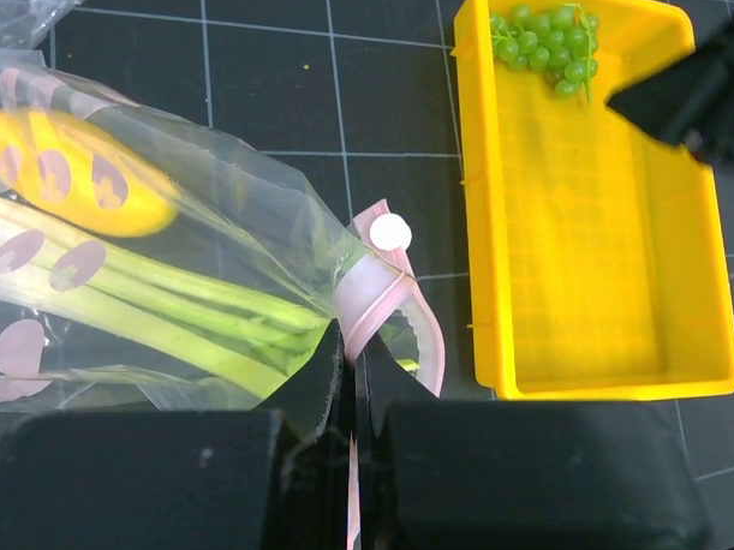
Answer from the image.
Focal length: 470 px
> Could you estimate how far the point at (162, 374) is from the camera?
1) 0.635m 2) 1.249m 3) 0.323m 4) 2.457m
3) 0.323m
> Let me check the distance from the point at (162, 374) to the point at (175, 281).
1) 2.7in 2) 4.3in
1) 2.7in
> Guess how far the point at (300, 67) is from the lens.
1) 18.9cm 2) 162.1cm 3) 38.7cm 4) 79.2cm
3) 38.7cm
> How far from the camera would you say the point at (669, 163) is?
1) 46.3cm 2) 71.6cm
1) 46.3cm
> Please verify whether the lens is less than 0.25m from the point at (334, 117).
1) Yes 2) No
2) No
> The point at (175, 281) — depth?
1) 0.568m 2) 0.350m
2) 0.350m
